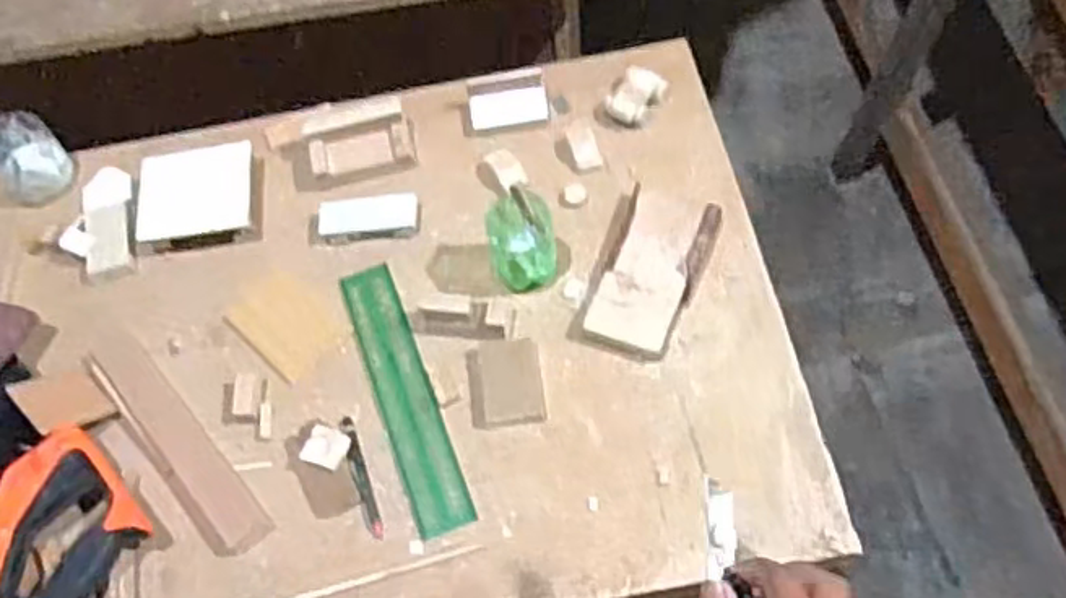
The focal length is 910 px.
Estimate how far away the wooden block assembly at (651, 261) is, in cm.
79.0
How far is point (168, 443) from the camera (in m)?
0.75
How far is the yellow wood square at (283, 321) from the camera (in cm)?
81.3
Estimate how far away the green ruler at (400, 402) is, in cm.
76.4
